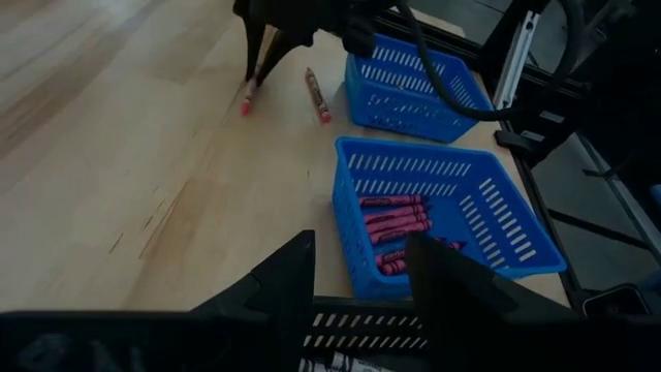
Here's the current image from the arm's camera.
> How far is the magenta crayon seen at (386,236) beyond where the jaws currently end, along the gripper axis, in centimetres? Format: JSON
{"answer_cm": 14.0}
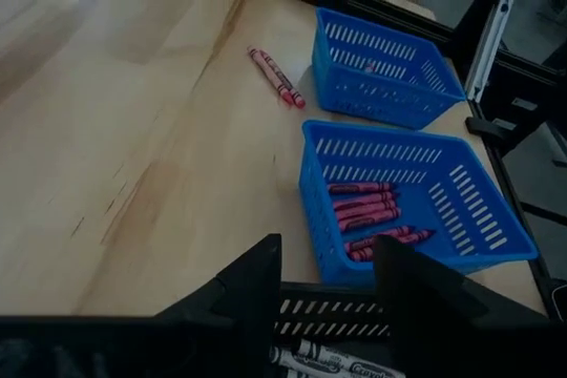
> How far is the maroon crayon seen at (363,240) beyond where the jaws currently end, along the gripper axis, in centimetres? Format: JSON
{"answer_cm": 13.3}
